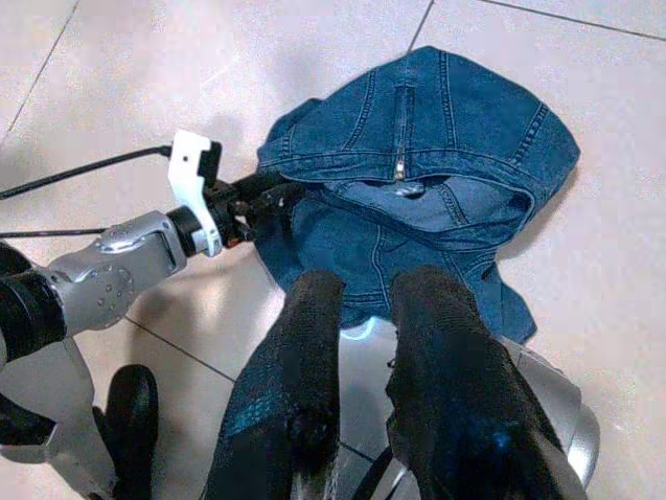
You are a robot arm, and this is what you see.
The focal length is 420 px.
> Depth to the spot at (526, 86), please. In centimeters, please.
I'd say 50.6 centimeters.
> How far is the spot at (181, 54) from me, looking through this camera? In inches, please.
It's roughly 24.6 inches from the lens.
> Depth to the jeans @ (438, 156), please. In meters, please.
Maybe 0.458 meters.
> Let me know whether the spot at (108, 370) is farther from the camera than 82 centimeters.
No.
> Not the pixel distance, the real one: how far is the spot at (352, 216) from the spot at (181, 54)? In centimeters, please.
Just about 37.8 centimeters.
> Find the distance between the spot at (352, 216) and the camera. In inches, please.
Its depth is about 19.3 inches.
